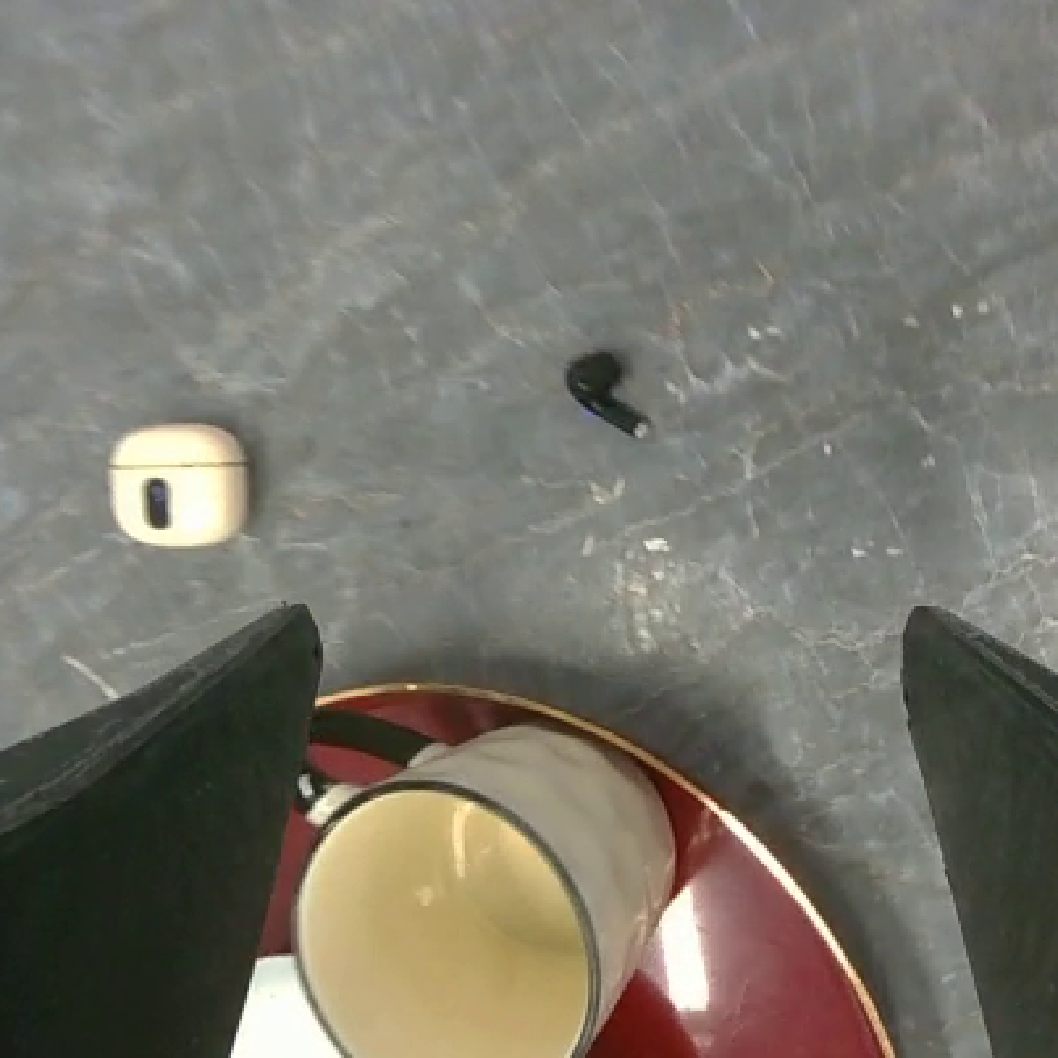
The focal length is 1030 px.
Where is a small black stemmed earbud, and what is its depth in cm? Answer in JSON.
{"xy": [594, 374], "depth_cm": 33.0}
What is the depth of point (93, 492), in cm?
40.6
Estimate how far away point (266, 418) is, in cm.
37.9
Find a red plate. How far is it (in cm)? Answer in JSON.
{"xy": [746, 1017], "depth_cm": 32.4}
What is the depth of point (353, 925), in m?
0.28
